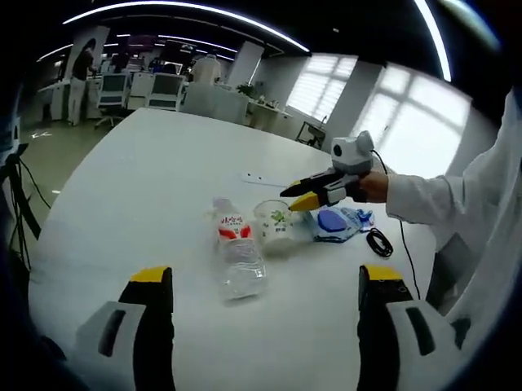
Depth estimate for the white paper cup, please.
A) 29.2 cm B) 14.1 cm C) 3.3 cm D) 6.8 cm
A
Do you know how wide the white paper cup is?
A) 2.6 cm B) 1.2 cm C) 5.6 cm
C
